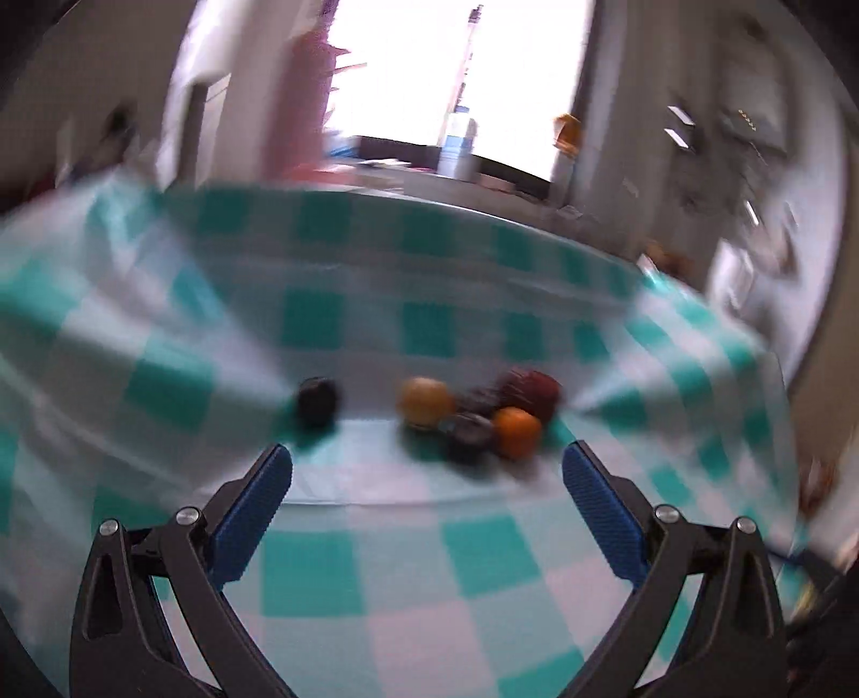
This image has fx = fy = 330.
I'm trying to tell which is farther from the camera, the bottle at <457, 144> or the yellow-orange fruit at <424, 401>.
bottle

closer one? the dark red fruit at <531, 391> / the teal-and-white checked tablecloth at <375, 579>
teal-and-white checked tablecloth

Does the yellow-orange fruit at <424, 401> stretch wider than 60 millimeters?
No

